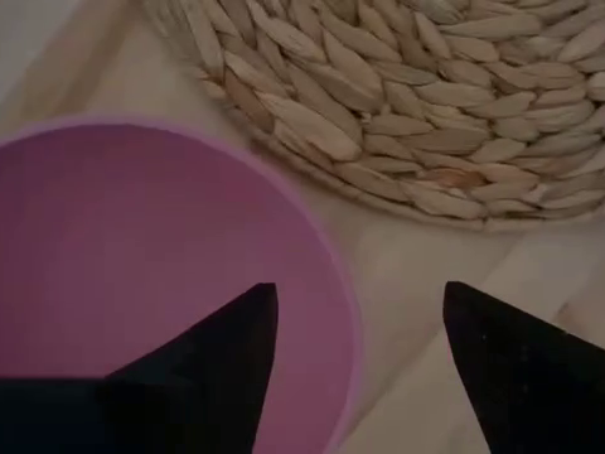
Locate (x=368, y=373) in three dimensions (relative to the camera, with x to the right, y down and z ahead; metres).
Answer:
(0.036, 0.078, 0.215)

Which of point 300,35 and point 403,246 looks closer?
point 300,35

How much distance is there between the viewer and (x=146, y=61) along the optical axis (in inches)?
7.22

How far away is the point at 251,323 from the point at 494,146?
15.1 cm

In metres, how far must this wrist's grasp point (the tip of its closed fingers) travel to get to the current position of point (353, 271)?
0.097

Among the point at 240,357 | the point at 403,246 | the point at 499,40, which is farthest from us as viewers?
the point at 403,246

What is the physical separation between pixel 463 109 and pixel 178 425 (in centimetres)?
17.1

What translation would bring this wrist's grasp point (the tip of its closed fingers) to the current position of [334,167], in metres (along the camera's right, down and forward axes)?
(-0.002, -0.048, 0.082)

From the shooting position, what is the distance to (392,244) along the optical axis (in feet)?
0.670

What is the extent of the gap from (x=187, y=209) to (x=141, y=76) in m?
0.062

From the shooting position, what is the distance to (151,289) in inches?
7.86

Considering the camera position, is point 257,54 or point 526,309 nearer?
point 257,54

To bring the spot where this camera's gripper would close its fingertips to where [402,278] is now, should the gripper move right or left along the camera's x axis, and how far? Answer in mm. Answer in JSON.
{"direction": "right", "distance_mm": 34}

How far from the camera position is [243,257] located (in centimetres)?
19.2

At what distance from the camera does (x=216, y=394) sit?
2.52 inches

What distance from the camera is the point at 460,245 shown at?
0.677 feet

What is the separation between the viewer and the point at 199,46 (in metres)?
0.181

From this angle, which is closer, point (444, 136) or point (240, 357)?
point (240, 357)

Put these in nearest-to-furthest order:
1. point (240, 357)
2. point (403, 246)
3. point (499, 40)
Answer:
1. point (240, 357)
2. point (499, 40)
3. point (403, 246)

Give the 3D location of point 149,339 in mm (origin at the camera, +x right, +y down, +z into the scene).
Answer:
(-74, 55, 203)

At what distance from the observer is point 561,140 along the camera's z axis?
0.600 feet

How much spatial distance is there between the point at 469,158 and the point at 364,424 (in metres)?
0.151

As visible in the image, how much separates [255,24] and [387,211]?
0.103m

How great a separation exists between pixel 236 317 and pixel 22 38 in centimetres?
17.3

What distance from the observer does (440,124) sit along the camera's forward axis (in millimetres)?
177

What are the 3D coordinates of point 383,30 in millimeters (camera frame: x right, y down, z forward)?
(35, -83, 171)

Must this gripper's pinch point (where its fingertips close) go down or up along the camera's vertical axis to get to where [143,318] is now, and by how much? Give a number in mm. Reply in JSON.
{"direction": "down", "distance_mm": 24}
